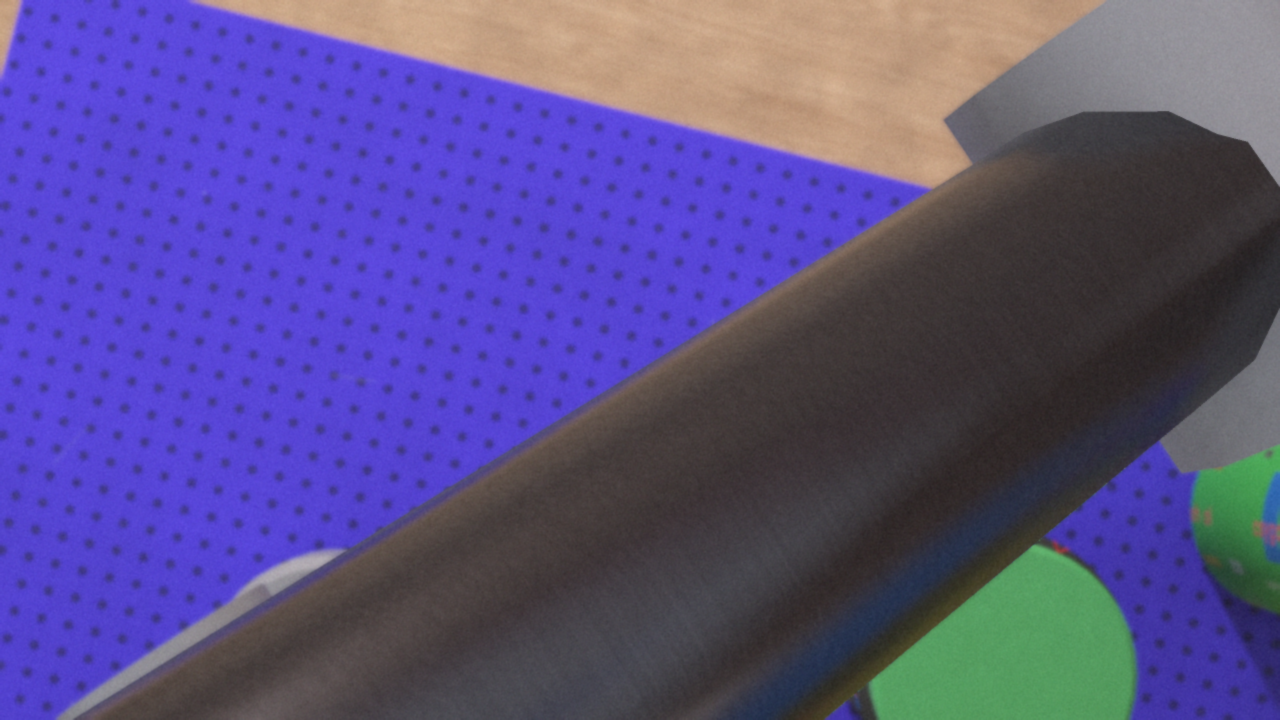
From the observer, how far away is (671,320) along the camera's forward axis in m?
0.652

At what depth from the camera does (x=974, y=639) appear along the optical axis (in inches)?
21.31

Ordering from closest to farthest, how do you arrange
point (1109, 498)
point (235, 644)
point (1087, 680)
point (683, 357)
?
point (235, 644) < point (683, 357) < point (1087, 680) < point (1109, 498)

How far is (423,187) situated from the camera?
0.654 m

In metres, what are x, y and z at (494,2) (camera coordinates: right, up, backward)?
(-0.133, 0.328, -1.607)

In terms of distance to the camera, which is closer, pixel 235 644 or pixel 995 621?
pixel 235 644

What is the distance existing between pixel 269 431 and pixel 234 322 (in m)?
0.043

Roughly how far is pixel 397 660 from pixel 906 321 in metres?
0.082

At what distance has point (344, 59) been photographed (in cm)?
65.5

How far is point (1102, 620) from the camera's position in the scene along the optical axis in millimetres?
541

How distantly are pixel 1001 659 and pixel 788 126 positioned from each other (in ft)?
3.628

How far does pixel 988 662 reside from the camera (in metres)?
0.541

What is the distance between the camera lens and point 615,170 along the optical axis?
653 mm

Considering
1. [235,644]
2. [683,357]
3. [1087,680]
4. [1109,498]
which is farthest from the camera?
[1109,498]

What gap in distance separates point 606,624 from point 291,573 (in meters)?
0.447

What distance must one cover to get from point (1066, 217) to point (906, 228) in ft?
0.073

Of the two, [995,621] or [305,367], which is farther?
[305,367]

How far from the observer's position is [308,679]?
176 millimetres

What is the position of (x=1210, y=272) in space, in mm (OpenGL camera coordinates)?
(80, 12, -247)

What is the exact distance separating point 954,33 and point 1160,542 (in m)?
1.027

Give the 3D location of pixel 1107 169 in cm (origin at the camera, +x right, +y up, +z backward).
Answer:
(6.7, 2.7, -25.0)

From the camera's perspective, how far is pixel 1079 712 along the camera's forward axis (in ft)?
1.774

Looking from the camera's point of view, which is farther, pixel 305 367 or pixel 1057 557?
pixel 305 367
